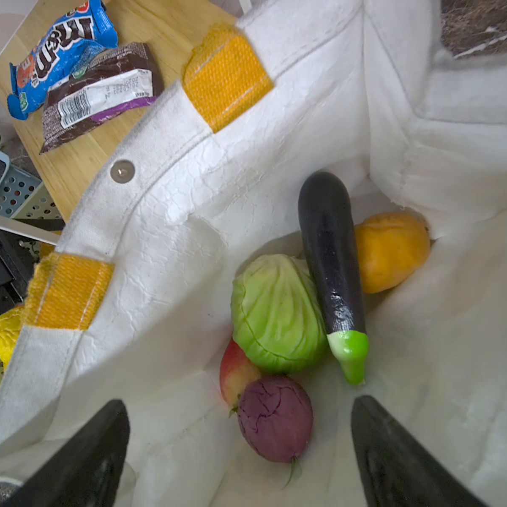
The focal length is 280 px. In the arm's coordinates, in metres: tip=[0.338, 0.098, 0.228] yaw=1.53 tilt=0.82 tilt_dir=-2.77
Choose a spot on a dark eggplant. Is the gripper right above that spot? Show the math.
Dark eggplant: at (324, 203)
Going straight down, the gripper lands at: (311, 364)
Gap right in the picture ≈ 0.022 m
Gap up in the picture ≈ 0.118 m
Picture right, in the arm's axes = (cos(yaw), sin(yaw)) = (cos(1.53), sin(1.53)) = (0.041, 0.999)
Picture up, in the arm's axes = (-sin(yaw), cos(yaw)) = (-0.999, 0.041)
Move = gap right · picture right + gap up · picture up = 0.022 · (0.041, 0.999) + 0.118 · (-0.999, 0.041) = (-0.117, 0.027) m
Target = tip + move = (0.338, 0.098) + (-0.117, 0.027) = (0.221, 0.125) m
Distance to move = √((-0.117)² + 0.027²) = 0.120 m
Lined up (within 0.02 m)? 0.120 ≥ 0.02, so no
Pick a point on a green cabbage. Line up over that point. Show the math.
Green cabbage: at (279, 331)
Going straight down, the gripper lands at: (311, 364)
Gap right in the picture ≈ -0.018 m
Gap up in the picture ≈ 0.024 m
Picture right, in the arm's axes = (cos(yaw), sin(yaw)) = (cos(1.53), sin(1.53)) = (0.041, 0.999)
Picture up, in the arm's axes = (-sin(yaw), cos(yaw)) = (-0.999, 0.041)
Move = gap right · picture right + gap up · picture up = -0.018 · (0.041, 0.999) + 0.024 · (-0.999, 0.041) = (-0.025, -0.017) m
Target = tip + move = (0.338, 0.098) + (-0.025, -0.017) = (0.313, 0.081) m
Distance to move = √((-0.025)² + (-0.017)²) = 0.030 m
Lined up to begin with (within 0.02 m)? 0.030 ≥ 0.02, so no
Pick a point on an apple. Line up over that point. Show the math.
Apple: at (239, 372)
Going straight down, the gripper lands at: (311, 364)
Gap right in the picture ≈ -0.069 m
Gap up in the picture ≈ -0.010 m
Picture right, in the arm's axes = (cos(yaw), sin(yaw)) = (cos(1.53), sin(1.53)) = (0.041, 0.999)
Picture up, in the arm's axes = (-sin(yaw), cos(yaw)) = (-0.999, 0.041)
Move = gap right · picture right + gap up · picture up = -0.069 · (0.041, 0.999) + (-0.010) · (-0.999, 0.041) = (0.007, -0.069) m
Target = tip + move = (0.338, 0.098) + (0.007, -0.069) = (0.345, 0.029) m
Distance to move = √(0.007² + (-0.069)²) = 0.069 m
Lined up to begin with (within 0.02 m)? 0.069 ≥ 0.02, so no
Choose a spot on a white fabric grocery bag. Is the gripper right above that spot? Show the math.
White fabric grocery bag: at (493, 143)
Going straight down, the gripper lands at: (311, 364)
Gap right in the picture ≈ 0.097 m
Gap up in the picture ≈ 0.094 m
Picture right, in the arm's axes = (cos(yaw), sin(yaw)) = (cos(1.53), sin(1.53)) = (0.041, 0.999)
Picture up, in the arm's axes = (-sin(yaw), cos(yaw)) = (-0.999, 0.041)
Move = gap right · picture right + gap up · picture up = 0.097 · (0.041, 0.999) + 0.094 · (-0.999, 0.041) = (-0.090, 0.101) m
Target = tip + move = (0.338, 0.098) + (-0.090, 0.101) = (0.248, 0.199) m
Distance to move = √((-0.090)² + 0.101²) = 0.135 m
Lined up (within 0.02 m)? 0.135 ≥ 0.02, so no
